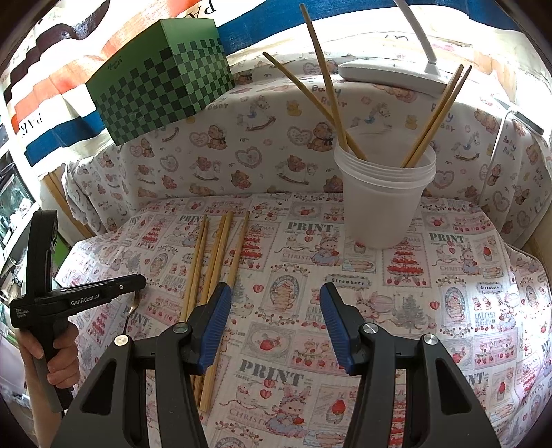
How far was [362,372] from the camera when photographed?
6.1 cm

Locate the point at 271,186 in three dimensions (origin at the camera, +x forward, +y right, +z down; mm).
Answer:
(295, -7, -65)

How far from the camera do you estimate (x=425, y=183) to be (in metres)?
0.136

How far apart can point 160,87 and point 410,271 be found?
1.110 ft

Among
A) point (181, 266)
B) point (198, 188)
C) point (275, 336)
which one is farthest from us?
point (198, 188)

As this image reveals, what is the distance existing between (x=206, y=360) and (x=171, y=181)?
32.1 cm

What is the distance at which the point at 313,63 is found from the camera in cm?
23.4

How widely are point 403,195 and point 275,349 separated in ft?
0.546

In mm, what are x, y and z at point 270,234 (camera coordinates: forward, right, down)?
(253, -6, 2)

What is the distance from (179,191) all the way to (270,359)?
0.985ft

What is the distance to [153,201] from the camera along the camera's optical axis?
1.228 feet

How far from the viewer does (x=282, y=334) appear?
17.0 centimetres

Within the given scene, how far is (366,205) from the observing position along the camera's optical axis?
17.4 cm

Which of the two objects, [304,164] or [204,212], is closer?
[304,164]

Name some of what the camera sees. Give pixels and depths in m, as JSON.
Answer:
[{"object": "white cup", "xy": [383, 193], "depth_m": 0.150}]

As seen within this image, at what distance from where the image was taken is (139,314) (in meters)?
0.203

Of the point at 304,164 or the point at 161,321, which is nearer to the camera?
the point at 161,321

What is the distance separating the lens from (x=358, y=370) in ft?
0.202
